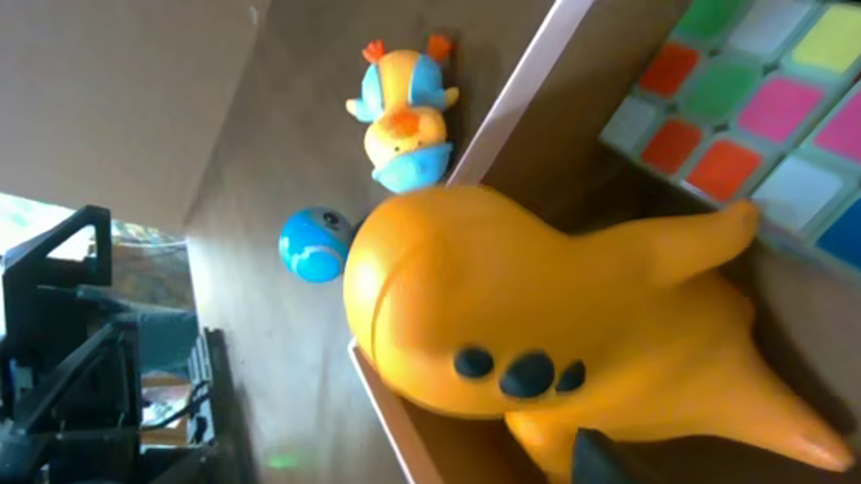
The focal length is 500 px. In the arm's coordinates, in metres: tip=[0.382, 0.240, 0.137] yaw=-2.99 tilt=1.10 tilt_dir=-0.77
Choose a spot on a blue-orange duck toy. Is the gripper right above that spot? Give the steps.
Blue-orange duck toy: pixel (404, 101)
Where the gripper would land: (702, 463)
Gap right in the image ≈ -0.124 m
Gap up in the image ≈ 0.222 m
Image right, in the arm's axes = (cos(yaw), sin(yaw)) = (cos(-2.99), sin(-2.99)) = (-0.989, -0.151)
Image up, in the arm's axes = (-sin(yaw), cos(yaw)) = (0.151, -0.989)
Move = gap right × image right + gap up × image up = -0.124 × (-0.989, -0.151) + 0.222 × (0.151, -0.989) = (0.156, -0.201) m
Target = tip + move = (0.382, 0.240) + (0.156, -0.201) = (0.538, 0.039) m
Length of the move = √(0.156² + (-0.201)²) = 0.254 m
Lined up (within 0.02 m)? 0.254 ≥ 0.02, so no
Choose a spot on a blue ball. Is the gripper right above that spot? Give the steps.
Blue ball: pixel (319, 232)
Where the gripper would land: (702, 463)
Gap right in the image ≈ -0.220 m
Gap up in the image ≈ 0.162 m
Image right, in the arm's axes = (cos(yaw), sin(yaw)) = (cos(-2.99), sin(-2.99)) = (-0.989, -0.151)
Image up, in the arm's axes = (-sin(yaw), cos(yaw)) = (0.151, -0.989)
Move = gap right × image right + gap up × image up = -0.220 × (-0.989, -0.151) + 0.162 × (0.151, -0.989) = (0.242, -0.127) m
Target = tip + move = (0.382, 0.240) + (0.242, -0.127) = (0.624, 0.113) m
Length of the move = √(0.242² + (-0.127)²) = 0.273 m
Lined up (within 0.02 m)? 0.273 ≥ 0.02, so no
